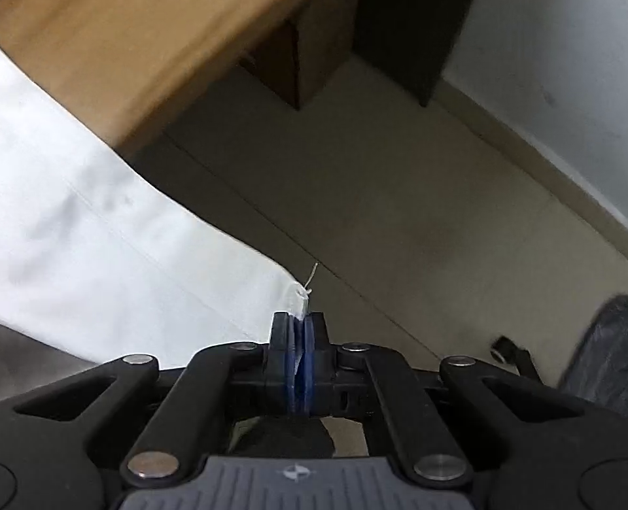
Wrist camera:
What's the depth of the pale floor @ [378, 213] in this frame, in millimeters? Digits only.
1106
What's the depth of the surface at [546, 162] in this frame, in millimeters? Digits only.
1046
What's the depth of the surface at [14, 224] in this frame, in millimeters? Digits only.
222
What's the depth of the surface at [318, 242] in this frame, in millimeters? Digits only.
1087
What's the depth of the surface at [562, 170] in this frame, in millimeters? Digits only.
1030
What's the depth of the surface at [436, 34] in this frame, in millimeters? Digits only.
932
